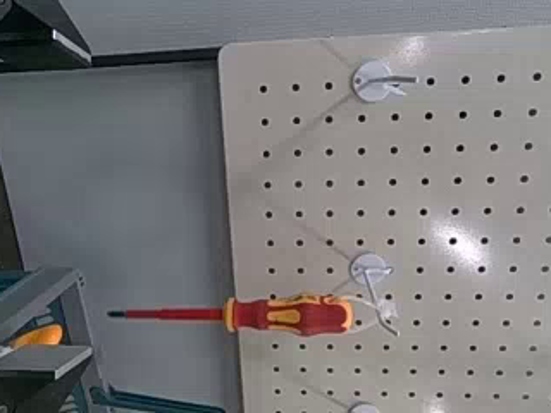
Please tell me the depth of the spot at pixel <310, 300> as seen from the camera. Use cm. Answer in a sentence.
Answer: It's 29.1 cm away.
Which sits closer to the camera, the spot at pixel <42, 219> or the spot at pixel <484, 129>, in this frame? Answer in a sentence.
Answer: Pretty sure it's the spot at pixel <484, 129>.
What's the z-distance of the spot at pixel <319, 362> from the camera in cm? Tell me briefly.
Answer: 39.5 cm, roughly.
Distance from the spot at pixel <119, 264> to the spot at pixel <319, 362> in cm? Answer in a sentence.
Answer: It comes to 24.5 cm.
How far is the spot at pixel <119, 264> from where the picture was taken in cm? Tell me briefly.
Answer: Maybe 41.9 cm.
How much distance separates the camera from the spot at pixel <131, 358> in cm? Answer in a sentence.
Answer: It's roughly 44.7 cm from the lens.
